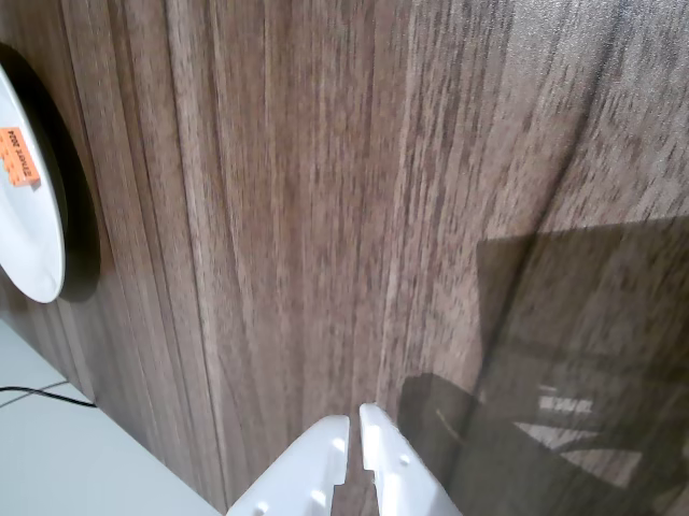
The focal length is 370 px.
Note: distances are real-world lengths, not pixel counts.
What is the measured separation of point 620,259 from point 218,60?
0.471ft

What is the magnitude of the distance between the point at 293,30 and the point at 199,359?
0.572 ft

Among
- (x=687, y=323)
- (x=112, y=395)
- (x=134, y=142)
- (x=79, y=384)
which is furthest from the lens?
(x=79, y=384)

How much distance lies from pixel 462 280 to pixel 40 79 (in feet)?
0.89

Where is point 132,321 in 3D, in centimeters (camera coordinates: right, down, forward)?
(-12.6, 2.8, 26.0)

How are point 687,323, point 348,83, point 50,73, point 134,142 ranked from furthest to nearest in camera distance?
point 50,73 > point 134,142 > point 348,83 > point 687,323

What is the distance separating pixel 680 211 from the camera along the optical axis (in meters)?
0.08

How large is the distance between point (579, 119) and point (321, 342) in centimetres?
11.1

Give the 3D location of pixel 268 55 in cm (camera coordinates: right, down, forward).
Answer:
(-1.6, -7.7, 12.7)

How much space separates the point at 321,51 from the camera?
115 millimetres

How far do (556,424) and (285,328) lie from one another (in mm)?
104

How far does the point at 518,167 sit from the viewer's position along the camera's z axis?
9.5cm

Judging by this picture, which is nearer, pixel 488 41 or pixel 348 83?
pixel 488 41

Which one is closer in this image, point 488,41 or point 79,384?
point 488,41

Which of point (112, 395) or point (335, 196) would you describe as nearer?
point (335, 196)

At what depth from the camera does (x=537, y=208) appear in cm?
9.5

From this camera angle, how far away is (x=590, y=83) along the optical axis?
0.08 m

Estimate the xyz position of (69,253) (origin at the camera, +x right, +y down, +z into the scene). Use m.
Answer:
(-0.188, -0.022, 0.288)

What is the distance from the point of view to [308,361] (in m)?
0.17

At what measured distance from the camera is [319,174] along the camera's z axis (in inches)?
5.16

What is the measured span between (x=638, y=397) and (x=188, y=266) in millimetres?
186

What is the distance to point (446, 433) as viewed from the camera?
13.5 centimetres

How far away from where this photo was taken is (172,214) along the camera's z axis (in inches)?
7.49
